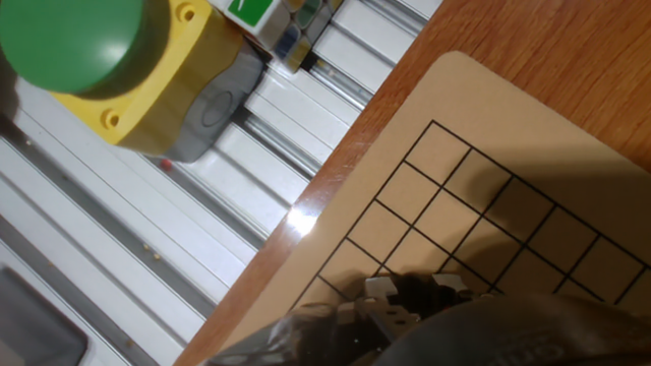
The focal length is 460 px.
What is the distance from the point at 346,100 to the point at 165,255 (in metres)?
0.128

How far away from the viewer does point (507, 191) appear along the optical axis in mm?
217

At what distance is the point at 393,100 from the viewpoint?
0.757 feet

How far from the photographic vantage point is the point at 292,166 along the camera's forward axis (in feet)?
0.791

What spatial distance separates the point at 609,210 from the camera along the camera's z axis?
20.9 centimetres

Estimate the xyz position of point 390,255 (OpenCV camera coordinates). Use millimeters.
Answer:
(28, 34, 224)

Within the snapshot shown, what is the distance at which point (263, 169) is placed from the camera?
24.3 cm

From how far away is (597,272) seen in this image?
208 millimetres

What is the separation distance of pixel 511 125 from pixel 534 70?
28mm

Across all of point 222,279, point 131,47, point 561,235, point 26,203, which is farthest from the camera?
point 26,203

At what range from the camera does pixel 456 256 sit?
0.718 feet

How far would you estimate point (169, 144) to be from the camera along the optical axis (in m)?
0.215

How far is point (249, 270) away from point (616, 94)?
195 mm

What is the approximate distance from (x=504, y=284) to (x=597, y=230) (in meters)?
0.048

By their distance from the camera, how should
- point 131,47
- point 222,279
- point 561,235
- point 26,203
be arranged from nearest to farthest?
point 131,47 < point 561,235 < point 222,279 < point 26,203

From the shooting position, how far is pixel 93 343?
251 millimetres

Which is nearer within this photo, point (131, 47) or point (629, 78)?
point (131, 47)

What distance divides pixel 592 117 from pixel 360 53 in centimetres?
11.4

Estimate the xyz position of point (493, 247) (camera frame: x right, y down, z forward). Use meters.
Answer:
(0.076, 0.029, 0.216)

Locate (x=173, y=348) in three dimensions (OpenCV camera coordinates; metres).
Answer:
(-0.084, 0.085, 0.244)

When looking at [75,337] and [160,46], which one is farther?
[75,337]

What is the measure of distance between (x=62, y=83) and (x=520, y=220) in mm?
199
